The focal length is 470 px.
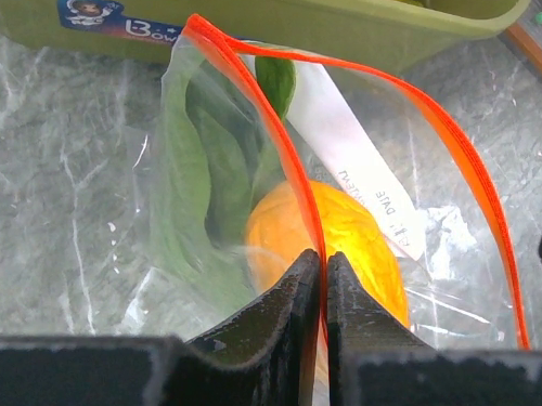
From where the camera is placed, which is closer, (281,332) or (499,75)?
(281,332)

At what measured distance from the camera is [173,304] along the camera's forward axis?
0.35m

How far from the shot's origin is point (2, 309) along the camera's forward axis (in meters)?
0.32

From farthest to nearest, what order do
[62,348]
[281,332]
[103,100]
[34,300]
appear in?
[103,100] → [34,300] → [281,332] → [62,348]

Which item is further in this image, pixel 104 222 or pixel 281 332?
pixel 104 222

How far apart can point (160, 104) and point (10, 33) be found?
101mm

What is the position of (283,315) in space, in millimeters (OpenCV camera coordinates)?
(3, 22, 91)

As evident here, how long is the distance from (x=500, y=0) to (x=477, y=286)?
0.871 ft

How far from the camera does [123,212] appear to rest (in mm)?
351

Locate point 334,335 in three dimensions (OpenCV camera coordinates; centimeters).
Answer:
(1.2, 2.4, 8.3)

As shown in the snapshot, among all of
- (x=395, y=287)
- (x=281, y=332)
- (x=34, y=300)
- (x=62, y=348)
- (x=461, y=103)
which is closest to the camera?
(x=62, y=348)

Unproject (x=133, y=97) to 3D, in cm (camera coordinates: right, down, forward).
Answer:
(-10.0, -7.8, 36.8)

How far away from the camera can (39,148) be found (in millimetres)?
342

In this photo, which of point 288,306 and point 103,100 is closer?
point 288,306

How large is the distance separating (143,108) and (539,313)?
431 mm

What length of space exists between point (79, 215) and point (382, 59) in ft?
0.79

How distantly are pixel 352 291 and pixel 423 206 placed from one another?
0.36m

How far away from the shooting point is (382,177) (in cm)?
20.5

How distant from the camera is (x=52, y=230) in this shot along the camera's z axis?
1.100 feet

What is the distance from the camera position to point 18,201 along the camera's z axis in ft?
1.09

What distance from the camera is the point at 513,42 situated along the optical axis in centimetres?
50.4

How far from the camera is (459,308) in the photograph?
428mm
